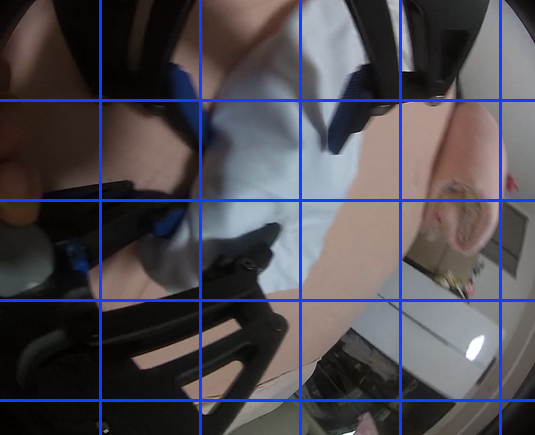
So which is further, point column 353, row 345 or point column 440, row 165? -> point column 353, row 345
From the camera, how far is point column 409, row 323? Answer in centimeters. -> 125.5 cm
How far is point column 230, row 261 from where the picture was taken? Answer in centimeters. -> 9.7 cm
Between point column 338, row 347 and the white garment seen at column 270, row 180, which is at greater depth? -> point column 338, row 347
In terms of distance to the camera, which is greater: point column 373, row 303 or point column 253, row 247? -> point column 373, row 303
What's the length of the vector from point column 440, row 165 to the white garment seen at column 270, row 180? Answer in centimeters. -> 91.5 cm
